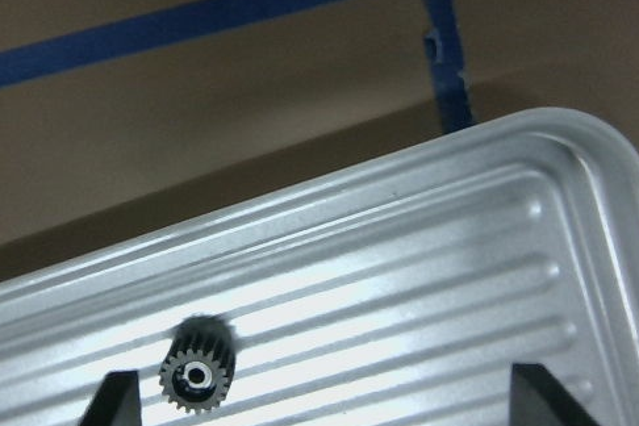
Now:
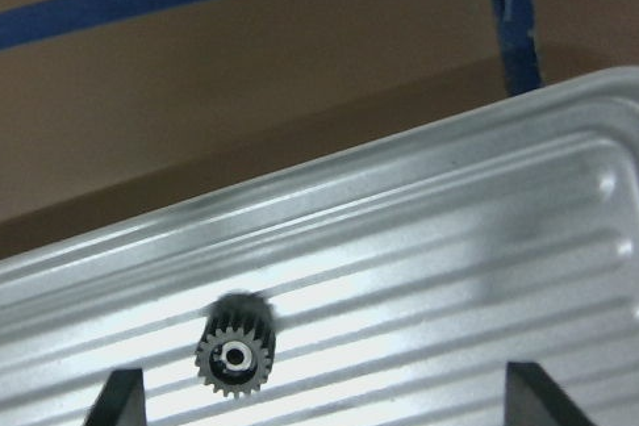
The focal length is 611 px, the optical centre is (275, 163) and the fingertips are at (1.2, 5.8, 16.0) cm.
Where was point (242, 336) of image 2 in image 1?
[201, 357]
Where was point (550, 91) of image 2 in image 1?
[482, 127]
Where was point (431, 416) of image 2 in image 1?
out of view
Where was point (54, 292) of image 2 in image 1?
[30, 317]
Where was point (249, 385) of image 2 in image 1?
[209, 402]
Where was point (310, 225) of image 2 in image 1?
[265, 252]
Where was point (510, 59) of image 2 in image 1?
[443, 98]
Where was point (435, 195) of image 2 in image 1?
[378, 224]
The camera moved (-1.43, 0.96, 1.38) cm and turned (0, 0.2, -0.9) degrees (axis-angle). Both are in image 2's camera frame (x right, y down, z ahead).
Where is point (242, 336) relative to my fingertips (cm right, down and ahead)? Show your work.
Match in image 1: (201, 357)
Lens distortion: small
With the camera's turn undone = (201, 357) rotated by (0, -0.2, 0.9) degrees = (196, 356)
Parallax in x = 196 − 242 = -46 px
Pixels from centre = 196 − 275 = -79 px
Depth = (focal length × move right − pixels from centre × move ahead) / parallax = (611 × (-1.43) − (-79) × 1.38) / (-46) = (-873.73 − (-109.02)) / (-46) = -764.71 / (-46) = 16.6 cm
Right of the camera = (x − centre x) × depth / focal length = (242 − 275) × 16.6 / 611 = -0.9 cm
Down from the camera = (y − centre y) × depth / focal length = (336 − 163) × 16.6 / 611 = 4.7 cm
From the fingertips = (right, down, depth) − fingertips = (-0.9, 4.7, 16.6) − (1.2, 5.8, 16.0) = (-2.1, -1.1, 0.6) cm
Would the fingertips close on that exact spot? maybe
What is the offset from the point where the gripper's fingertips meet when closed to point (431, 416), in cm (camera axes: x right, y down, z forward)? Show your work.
Match in image 1: out of view, so can't triangulate
Estimated depth ≈ 17.9 cm
Right of the camera = (x − centre x) × depth / focal length = (431 − 275) × 17.9 / 611 = 4.6 cm
Down from the camera = (y − centre y) × depth / focal length = (416 − 163) × 17.9 / 611 = 7.4 cm
From the fingertips = (right, down, depth) − fingertips = (4.6, 7.4, 17.9) − (1.2, 5.8, 16.0) = (3.4, 1.6, 1.9) cm
Would the fingertips close on that exact spot? no
